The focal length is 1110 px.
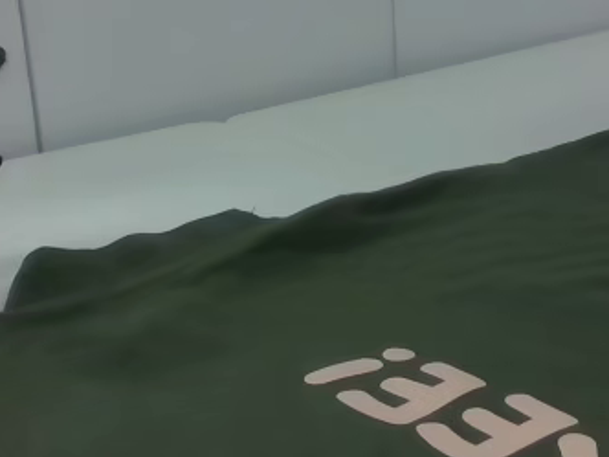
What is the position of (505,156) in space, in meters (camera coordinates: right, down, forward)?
(0.140, -0.050, 0.786)

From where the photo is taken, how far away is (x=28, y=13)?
0.899 m

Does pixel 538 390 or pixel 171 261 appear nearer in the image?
pixel 538 390

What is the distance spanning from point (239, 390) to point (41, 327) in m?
0.117

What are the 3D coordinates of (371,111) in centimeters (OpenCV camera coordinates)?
(5.9, -10.3, 97.2)

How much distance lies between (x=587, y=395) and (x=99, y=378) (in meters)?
0.195

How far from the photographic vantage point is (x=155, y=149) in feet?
2.927

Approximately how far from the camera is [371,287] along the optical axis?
1.807 ft

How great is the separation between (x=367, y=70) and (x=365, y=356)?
2.204 ft

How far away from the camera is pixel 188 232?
2.120ft

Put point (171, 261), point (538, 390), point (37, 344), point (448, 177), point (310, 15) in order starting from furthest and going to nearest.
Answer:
point (310, 15), point (448, 177), point (171, 261), point (37, 344), point (538, 390)

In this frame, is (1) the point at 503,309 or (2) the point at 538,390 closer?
(2) the point at 538,390

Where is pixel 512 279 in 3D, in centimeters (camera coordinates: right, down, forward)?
(10.1, 2.5, 55.0)

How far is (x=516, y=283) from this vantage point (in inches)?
21.56

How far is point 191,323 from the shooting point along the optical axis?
0.515 meters

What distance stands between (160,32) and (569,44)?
0.485 meters

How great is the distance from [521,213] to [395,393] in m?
0.241

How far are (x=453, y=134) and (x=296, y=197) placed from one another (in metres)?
0.190

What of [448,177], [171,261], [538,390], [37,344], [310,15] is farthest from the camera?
[310,15]

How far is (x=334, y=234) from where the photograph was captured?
62.0cm

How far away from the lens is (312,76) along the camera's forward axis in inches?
42.33

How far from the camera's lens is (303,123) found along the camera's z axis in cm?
94.3
